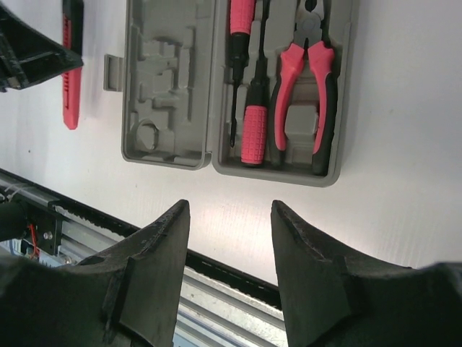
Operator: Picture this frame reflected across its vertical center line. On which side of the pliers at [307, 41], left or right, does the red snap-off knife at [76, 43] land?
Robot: right
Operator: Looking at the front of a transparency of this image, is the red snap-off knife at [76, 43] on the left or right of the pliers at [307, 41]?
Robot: left
